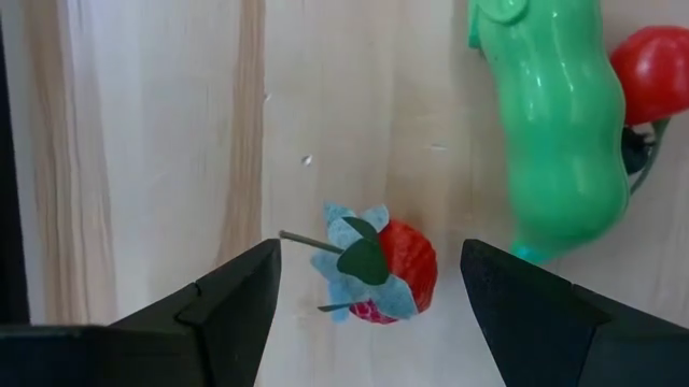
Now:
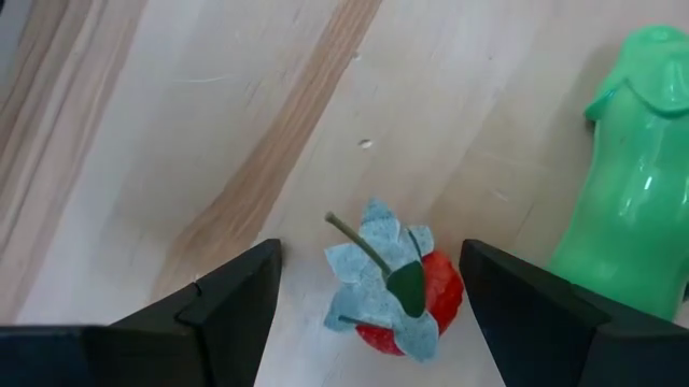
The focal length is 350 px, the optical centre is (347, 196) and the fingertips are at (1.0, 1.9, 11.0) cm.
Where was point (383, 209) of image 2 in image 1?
[337, 207]
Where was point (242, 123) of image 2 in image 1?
[208, 189]
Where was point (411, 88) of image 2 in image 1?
[321, 98]
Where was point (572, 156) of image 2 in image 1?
[482, 85]
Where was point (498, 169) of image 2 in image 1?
[425, 127]
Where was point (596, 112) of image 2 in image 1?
[476, 40]
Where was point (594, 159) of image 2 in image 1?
[495, 80]
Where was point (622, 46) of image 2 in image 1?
out of view
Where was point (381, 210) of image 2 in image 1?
[336, 208]
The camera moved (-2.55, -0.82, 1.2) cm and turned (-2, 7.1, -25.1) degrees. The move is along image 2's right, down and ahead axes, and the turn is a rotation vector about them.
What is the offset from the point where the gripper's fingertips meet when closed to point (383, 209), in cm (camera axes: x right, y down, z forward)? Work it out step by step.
Match in image 1: (337, 207)
Lens distortion: small
Corrected for the turn = (337, 207) rotated by (2, -7.1, 25.1) degrees = (293, 180)
Shift in x = 293 - 383 = -90 px
Pixels from centre = 293 - 347 = -54 px
Depth = (focal length * move right - pixels from centre * move ahead) / shift = (350 * (-2.55) - (-54) * 1.2) / (-90) = (-892.5 - (-64.8)) / (-90) = -827.7 / (-90) = 9.2 cm
Right of the camera = (x - centre x) * depth / focal length = (383 - 347) * 9.2 / 350 = 0.9 cm
Down from the camera = (y - centre y) * depth / focal length = (209 - 196) * 9.2 / 350 = 0.3 cm
Offset = (right, down, depth) - fingertips = (0.9, 0.3, 9.2) - (1.0, 1.9, 11.0) = (-0.1, -1.6, -1.8) cm
Would the fingertips close on that exact spot? no
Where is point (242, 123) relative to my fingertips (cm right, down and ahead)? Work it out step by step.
Match in image 1: (208, 189)
Lens distortion: small
Corrected for the turn = (208, 189) rotated by (2, -7.1, 25.1) degrees = (176, 105)
Shift in x = 176 - 242 = -66 px
Pixels from centre = 176 - 347 = -171 px
Depth = (focal length * move right - pixels from centre * move ahead) / shift = (350 * (-2.55) - (-171) * 1.2) / (-66) = (-892.5 - (-205.2)) / (-66) = -687.3 / (-66) = 10.4 cm
Right of the camera = (x - centre x) * depth / focal length = (242 - 347) * 10.4 / 350 = -3.1 cm
Down from the camera = (y - centre y) * depth / focal length = (123 - 196) * 10.4 / 350 = -2.2 cm
Offset = (right, down, depth) - fingertips = (-3.1, -2.2, 10.4) - (1.0, 1.9, 11.0) = (-4.1, -4.1, -0.6) cm
Would the fingertips close on that exact spot? no
